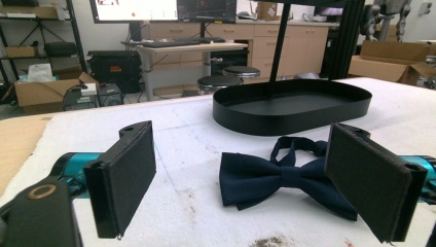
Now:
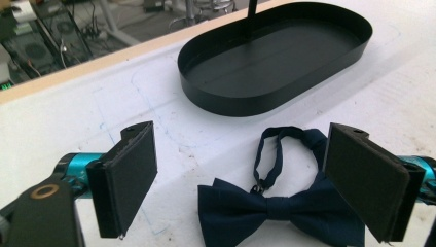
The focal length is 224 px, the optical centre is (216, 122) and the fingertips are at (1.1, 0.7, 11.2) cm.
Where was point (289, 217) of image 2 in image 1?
[299, 180]
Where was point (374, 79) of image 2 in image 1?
[378, 127]
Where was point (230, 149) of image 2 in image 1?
[250, 151]
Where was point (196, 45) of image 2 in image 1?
[228, 95]
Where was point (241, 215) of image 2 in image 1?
[257, 177]
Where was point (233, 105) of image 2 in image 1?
[254, 123]
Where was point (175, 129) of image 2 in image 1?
[204, 137]
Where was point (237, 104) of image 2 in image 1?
[256, 122]
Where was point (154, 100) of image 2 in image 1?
[189, 121]
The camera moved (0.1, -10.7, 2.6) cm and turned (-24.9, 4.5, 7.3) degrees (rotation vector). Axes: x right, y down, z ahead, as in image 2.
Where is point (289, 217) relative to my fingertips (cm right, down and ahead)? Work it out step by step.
In image 1: (299, 180)
Lens distortion: small
With the camera's turn undone = (299, 180) rotated by (24.9, -4.5, -7.3) degrees = (279, 71)
Parallax in y = 71 - 217 = -146 px
Pixels from centre = 71 - 122 = -51 px
Depth = (focal length * move down - pixels from centre * move ahead) / parallax = (224 * (-10.7) - (-51) * 2.6) / (-146) = (-2396.8 - (-132.6)) / (-146) = -2264.2 / (-146) = 15.5 cm
Right of the camera = (x - centre x) * depth / focal length = (289 - 216) * 15.5 / 224 = 5.1 cm
Down from the camera = (y - centre y) * depth / focal length = (217 - 122) * 15.5 / 224 = 6.6 cm
Offset = (right, down, depth) - fingertips = (5.1, 6.6, 15.5) - (1.1, 0.7, 11.2) = (4.0, 5.9, 4.3) cm
Between the fingers? no
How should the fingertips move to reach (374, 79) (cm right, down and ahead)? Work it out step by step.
In image 1: (378, 127)
Lens distortion: small
With the camera's turn undone = (378, 127) rotated by (24.9, -4.5, -7.3) degrees = (361, 5)
Parallax in y = 5 - 79 = -74 px
Pixels from centre = 5 - 122 = -117 px
Depth = (focal length * move down - pixels from centre * move ahead) / parallax = (224 * (-10.7) - (-117) * 2.6) / (-74) = (-2396.8 - (-304.2)) / (-74) = -2092.6 / (-74) = 28.3 cm
Right of the camera ~ 20.2 cm
Down from the camera ~ -5.5 cm
Offset = (right, down, depth) - fingertips = (20.2, -5.5, 28.3) - (1.1, 0.7, 11.2) = (19.1, -6.2, 17.1) cm
Between the fingers? no
